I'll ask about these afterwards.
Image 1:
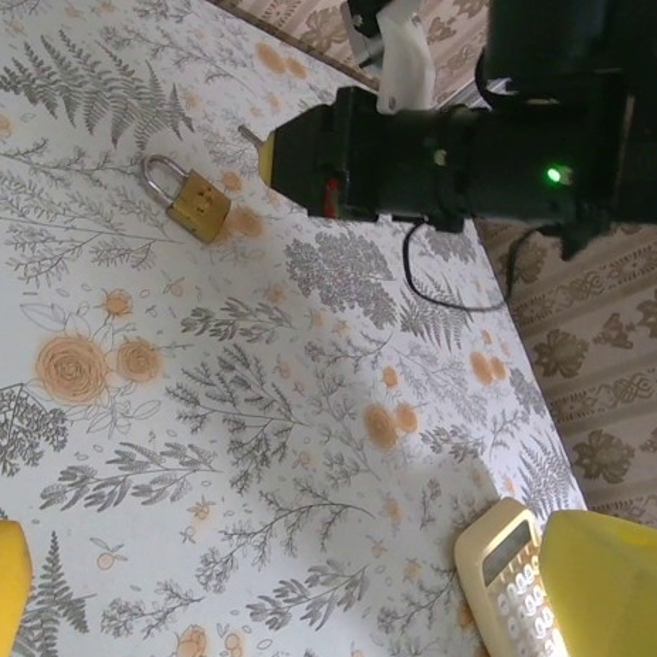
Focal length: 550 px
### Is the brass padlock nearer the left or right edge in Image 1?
Left

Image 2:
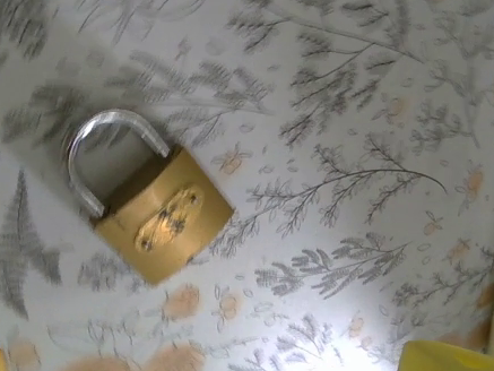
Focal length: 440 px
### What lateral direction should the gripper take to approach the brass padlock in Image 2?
Left

